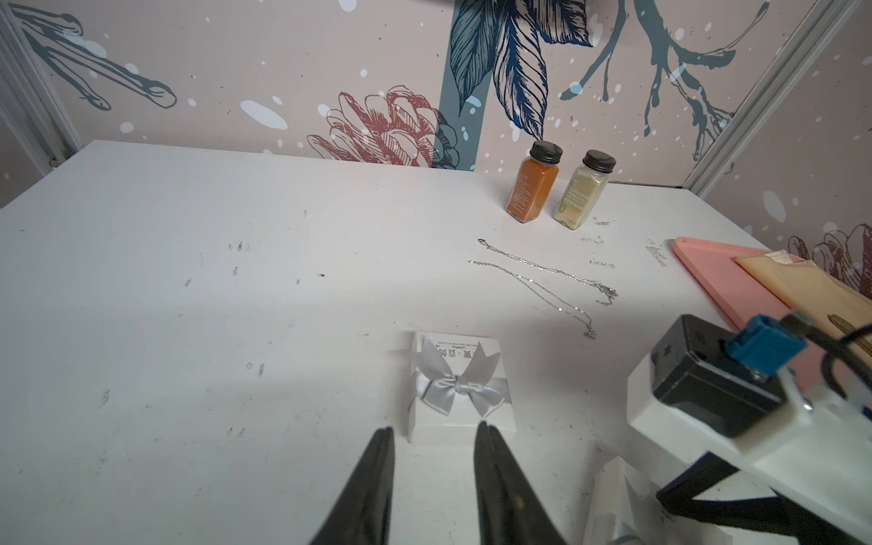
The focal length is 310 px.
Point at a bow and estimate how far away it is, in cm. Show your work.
Pixel: (477, 384)
Edge pixels: (423, 376), (507, 381)
Size in pixels = √((507 − 423)² + (381 − 376)²) = 84 px
Physical size ≈ 6.6 cm
Depth = focal length × physical size / size in pixels = 310 × 6.6 / 84 = 24.4 cm
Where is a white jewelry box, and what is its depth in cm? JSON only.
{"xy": [434, 428], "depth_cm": 21.0}
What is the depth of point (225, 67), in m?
0.43
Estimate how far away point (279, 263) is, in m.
0.33
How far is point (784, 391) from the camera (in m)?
0.12
